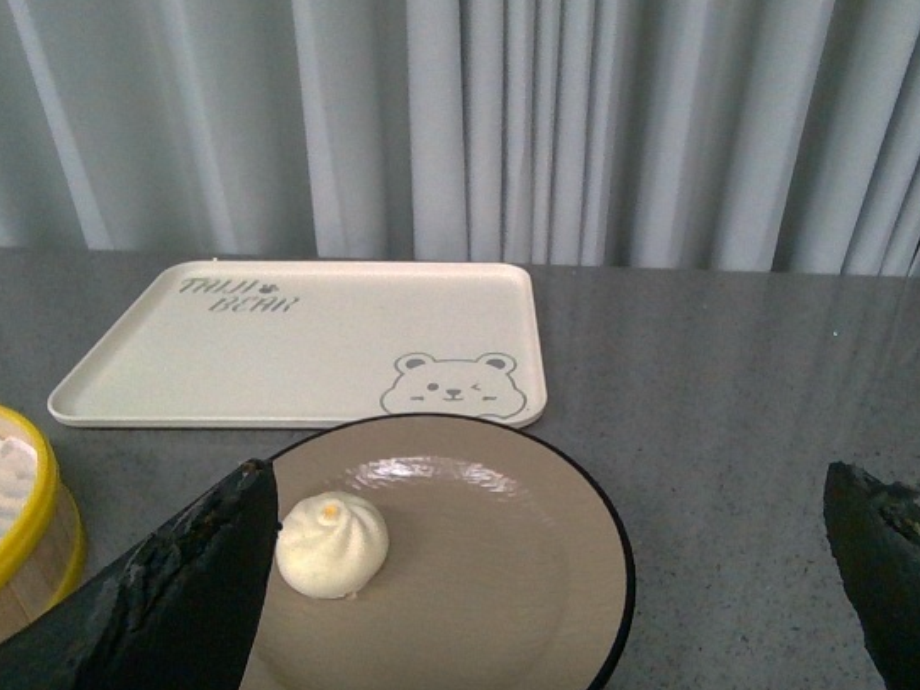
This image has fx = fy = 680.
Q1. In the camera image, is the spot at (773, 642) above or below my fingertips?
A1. Below.

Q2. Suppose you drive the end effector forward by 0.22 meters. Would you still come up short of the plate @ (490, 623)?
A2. No.

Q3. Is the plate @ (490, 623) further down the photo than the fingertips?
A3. Yes.

